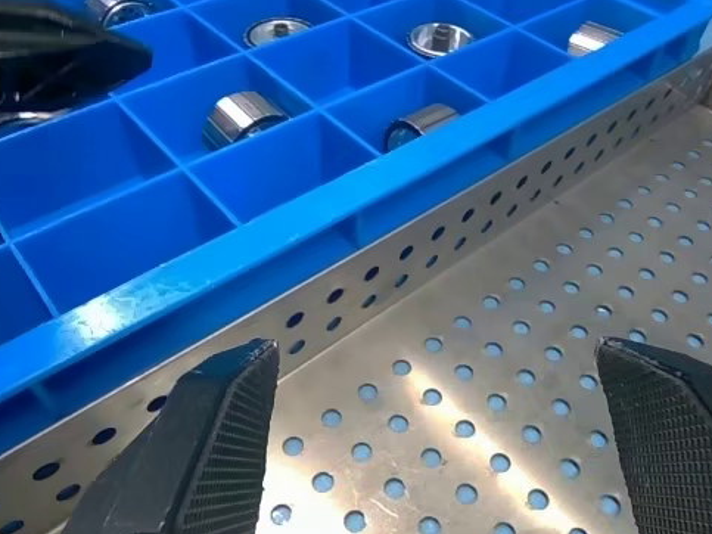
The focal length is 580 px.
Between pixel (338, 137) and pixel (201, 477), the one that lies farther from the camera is pixel (338, 137).
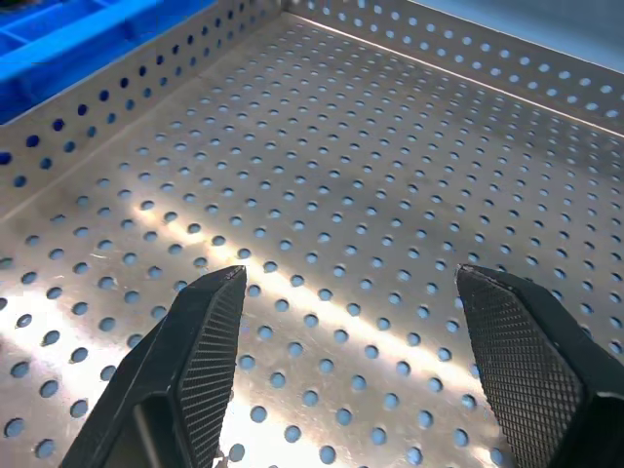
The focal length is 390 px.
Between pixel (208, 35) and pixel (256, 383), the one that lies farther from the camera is pixel (208, 35).
